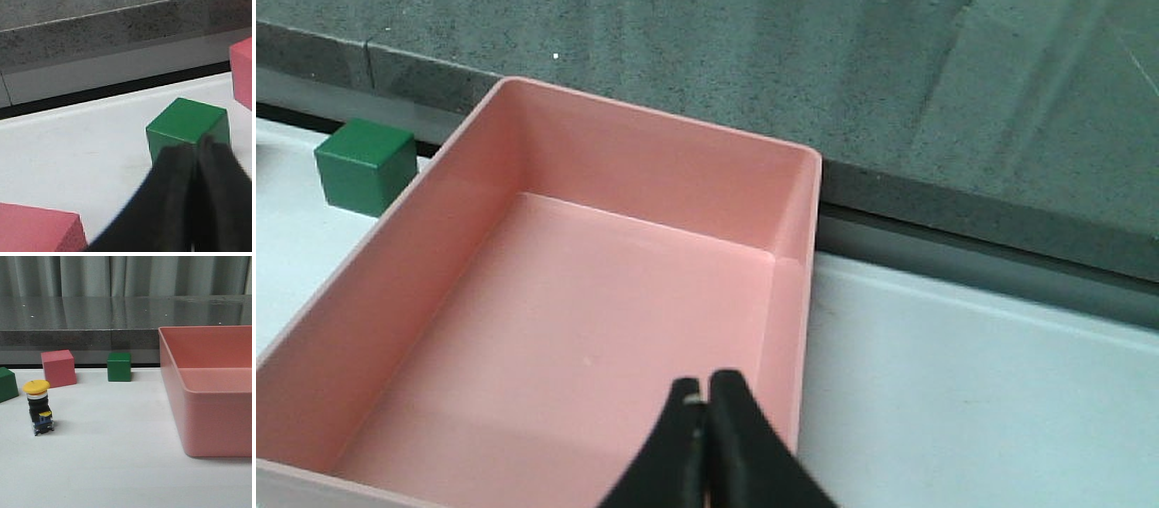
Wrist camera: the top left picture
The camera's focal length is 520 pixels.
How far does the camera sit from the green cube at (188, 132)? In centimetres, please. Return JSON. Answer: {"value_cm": 39.8}
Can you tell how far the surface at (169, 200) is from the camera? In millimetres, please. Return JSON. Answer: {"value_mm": 94}
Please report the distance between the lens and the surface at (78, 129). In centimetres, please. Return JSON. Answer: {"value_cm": 52.0}
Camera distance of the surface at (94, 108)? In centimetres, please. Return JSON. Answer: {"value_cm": 54.2}
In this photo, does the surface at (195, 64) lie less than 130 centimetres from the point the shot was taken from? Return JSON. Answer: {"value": true}
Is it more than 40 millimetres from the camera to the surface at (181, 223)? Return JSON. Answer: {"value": true}
